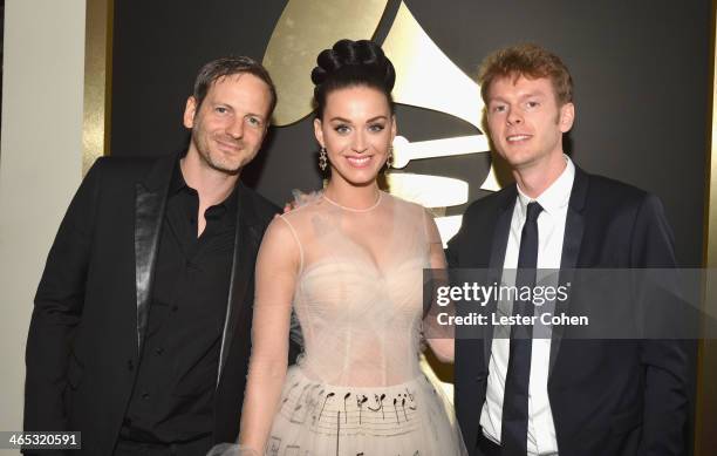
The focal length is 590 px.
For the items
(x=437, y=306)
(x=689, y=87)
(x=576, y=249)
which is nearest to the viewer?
(x=576, y=249)

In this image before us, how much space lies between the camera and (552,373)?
203 cm

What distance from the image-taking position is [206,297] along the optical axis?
2275mm

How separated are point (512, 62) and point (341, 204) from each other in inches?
32.9

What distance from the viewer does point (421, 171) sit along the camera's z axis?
297 centimetres

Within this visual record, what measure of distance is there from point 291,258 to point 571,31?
183 cm

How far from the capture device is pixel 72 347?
235 cm

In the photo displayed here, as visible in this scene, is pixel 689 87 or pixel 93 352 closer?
pixel 93 352

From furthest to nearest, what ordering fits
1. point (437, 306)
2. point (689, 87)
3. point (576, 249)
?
1. point (689, 87)
2. point (437, 306)
3. point (576, 249)

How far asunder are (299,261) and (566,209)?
3.26 ft

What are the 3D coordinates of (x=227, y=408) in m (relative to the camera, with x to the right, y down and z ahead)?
(-0.50, 0.69, 2.28)

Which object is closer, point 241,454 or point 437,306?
point 241,454

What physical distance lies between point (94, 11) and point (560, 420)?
9.54 ft

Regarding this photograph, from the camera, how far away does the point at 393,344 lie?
2172 mm

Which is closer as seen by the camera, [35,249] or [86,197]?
[86,197]

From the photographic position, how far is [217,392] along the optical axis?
7.34 ft

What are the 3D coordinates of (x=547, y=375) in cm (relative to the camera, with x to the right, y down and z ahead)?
(66, 51, 205)

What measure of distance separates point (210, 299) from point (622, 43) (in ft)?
7.47

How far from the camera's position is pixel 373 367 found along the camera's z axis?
6.98ft

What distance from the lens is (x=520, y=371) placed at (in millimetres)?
2047

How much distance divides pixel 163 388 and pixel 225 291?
42 centimetres

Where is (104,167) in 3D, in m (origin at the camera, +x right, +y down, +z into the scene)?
(-1.02, -0.24, 2.38)

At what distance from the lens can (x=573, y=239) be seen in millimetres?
2059
